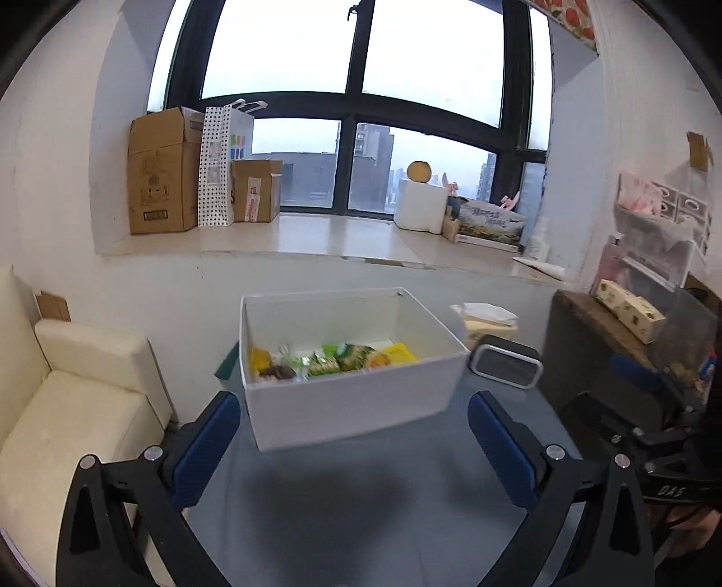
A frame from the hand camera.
### What's the spatial distance between the surface at (566, 205) and the surface at (375, 117), in centimeters?
approx 78.6 centimetres

### Which is at less depth: the surface at (390, 269) or the surface at (375, 117)?
It's the surface at (390, 269).

### Compute the norm of the vector from the surface at (205, 516) to the surface at (390, 269). In centimeters, please.
That's roughly 58.3 centimetres.

### What's the camera depth reading for the surface at (494, 252), in centimeters?
90.0 centimetres, roughly.

### How much extra depth does the surface at (144, 422) have over the surface at (205, 516), in centimeters?
My estimate is 38.5 centimetres.

### What's the distance between the surface at (494, 252) and the surface at (479, 333), in centimeters?
Around 53.6 centimetres.

### the depth at the surface at (566, 205), in centimeters?
It's 69.6 centimetres away.

### Give me the range from the camera to the surface at (479, 333). In centimeters, please.
Around 51.0 centimetres.

